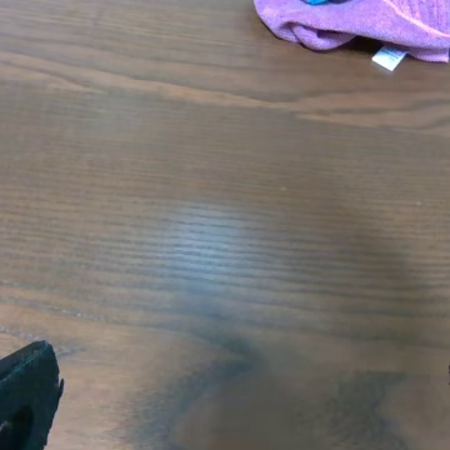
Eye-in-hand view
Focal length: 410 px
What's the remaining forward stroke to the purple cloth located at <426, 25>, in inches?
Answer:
11.5 in
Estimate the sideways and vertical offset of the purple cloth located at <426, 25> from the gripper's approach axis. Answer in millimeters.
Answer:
144 mm to the right / 81 mm up
